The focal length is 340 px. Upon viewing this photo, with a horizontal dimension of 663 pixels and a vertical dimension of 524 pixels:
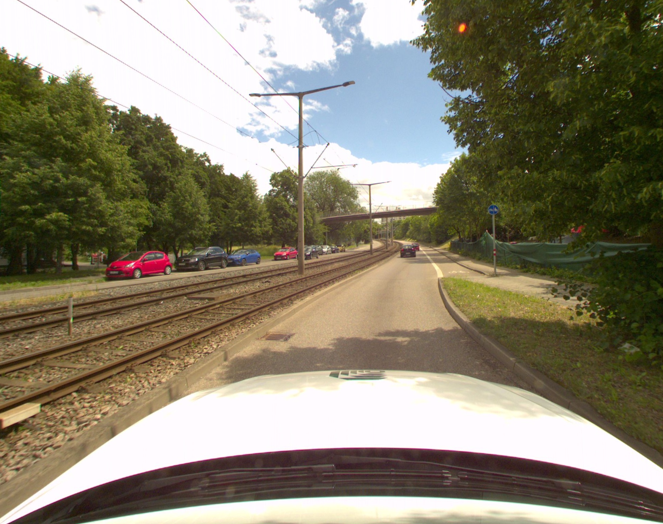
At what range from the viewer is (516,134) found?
352cm

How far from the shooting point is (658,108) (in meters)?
2.90

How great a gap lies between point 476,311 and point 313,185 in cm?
7540

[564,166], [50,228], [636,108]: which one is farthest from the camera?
[50,228]

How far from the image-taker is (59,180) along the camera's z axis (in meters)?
17.8

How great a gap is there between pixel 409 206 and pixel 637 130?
64361mm

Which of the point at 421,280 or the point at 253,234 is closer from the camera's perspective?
the point at 421,280

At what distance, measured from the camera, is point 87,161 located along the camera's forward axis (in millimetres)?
20061

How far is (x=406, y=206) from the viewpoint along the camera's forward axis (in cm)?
6568

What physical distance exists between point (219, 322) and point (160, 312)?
2.78 m

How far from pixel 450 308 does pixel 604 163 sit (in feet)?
14.4

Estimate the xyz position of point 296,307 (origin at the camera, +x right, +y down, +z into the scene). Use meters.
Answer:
(-0.79, 1.01, 7.90)

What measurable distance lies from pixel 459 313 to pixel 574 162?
3419mm

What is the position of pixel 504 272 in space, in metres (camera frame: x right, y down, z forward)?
(7.64, 0.46, 14.63)

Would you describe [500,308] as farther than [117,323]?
No

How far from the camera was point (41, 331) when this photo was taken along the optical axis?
7.34 m

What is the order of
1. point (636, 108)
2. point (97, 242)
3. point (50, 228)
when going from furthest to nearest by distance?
point (97, 242) > point (50, 228) > point (636, 108)

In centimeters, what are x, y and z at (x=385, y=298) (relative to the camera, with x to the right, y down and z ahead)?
(153, 98, 953)

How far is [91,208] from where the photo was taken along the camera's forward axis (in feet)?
59.5

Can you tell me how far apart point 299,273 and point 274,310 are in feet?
36.7

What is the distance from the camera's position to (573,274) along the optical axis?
409 cm

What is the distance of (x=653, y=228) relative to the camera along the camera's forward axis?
4.04 metres

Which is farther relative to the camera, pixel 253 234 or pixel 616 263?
pixel 253 234
